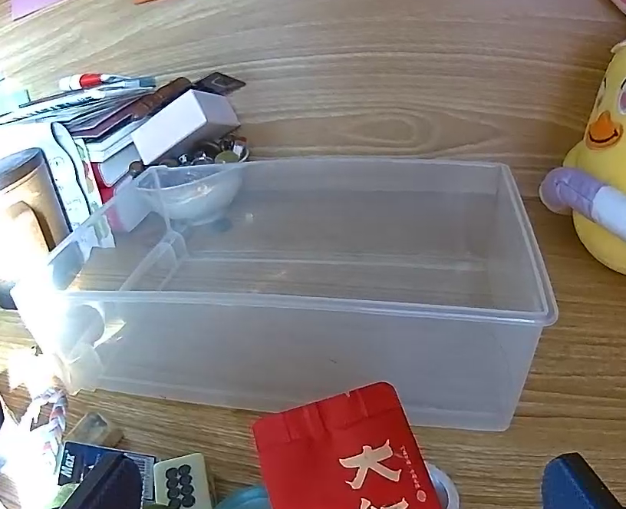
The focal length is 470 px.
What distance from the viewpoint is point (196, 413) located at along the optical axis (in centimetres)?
23.3

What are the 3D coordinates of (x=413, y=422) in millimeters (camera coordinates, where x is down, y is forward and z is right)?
(78, 208, 47)

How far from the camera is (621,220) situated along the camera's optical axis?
0.225m

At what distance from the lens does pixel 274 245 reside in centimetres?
34.8

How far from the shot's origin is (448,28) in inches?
13.89

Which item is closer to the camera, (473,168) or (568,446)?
(568,446)

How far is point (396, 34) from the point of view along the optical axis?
369mm

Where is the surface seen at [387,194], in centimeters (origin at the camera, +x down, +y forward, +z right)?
(-4.1, 31.4, 4.9)

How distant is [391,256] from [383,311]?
0.165 m

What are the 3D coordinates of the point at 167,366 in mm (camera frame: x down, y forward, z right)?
(54, 224, -73)

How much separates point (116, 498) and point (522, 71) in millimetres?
401

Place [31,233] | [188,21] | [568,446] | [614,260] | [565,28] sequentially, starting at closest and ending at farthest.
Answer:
[568,446]
[614,260]
[31,233]
[565,28]
[188,21]

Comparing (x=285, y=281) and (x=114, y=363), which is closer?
(x=114, y=363)

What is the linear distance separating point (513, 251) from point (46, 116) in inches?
14.40

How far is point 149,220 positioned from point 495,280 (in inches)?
9.78

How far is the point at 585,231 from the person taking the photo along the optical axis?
0.283 meters

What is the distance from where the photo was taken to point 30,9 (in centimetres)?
41.9

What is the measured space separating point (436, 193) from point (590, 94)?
0.188 meters

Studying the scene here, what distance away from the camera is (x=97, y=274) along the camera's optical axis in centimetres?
28.3

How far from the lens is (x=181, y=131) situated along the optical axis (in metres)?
0.382

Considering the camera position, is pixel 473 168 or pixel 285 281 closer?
pixel 473 168

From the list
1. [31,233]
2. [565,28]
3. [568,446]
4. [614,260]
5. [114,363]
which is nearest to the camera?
[568,446]

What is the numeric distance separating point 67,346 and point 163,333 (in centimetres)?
7.3
